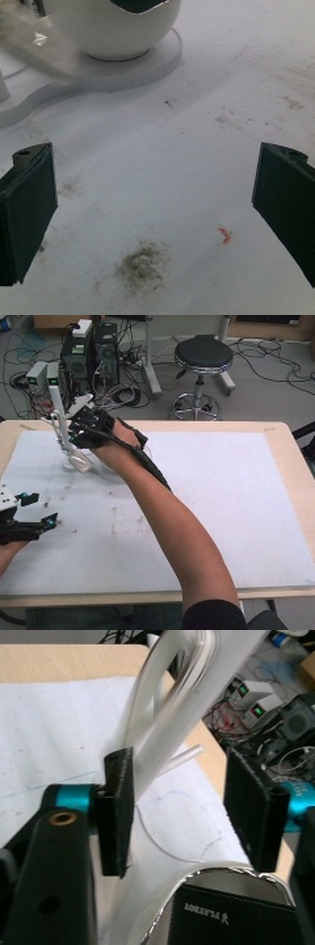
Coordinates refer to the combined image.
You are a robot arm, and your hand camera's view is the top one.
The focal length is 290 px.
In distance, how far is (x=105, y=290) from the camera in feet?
0.490

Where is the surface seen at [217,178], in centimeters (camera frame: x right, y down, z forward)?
(4.2, 1.5, 21.0)

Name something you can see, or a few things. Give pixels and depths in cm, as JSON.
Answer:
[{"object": "white stand", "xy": [69, 79], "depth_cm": 27.0}, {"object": "stained white mat", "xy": [245, 99], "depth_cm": 28.2}, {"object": "white bowl", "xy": [121, 30], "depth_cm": 24.9}]

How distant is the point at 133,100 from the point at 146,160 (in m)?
0.081

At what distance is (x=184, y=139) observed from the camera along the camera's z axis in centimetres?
23.7

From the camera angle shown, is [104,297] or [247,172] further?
[247,172]

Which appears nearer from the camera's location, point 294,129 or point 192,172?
point 192,172

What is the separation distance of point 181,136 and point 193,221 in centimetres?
8.1

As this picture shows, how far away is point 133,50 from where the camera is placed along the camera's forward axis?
277mm

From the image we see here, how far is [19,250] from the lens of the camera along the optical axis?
0.072m

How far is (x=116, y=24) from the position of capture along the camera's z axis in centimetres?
24.2

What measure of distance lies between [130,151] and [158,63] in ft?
0.396

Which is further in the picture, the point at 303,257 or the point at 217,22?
the point at 217,22

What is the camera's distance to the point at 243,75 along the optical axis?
0.314 m

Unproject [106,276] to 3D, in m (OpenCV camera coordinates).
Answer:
(-0.028, 0.065, 0.155)

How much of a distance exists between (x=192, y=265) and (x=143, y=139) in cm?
10.8

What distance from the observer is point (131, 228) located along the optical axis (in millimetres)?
176

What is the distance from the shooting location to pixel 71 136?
23.2 centimetres
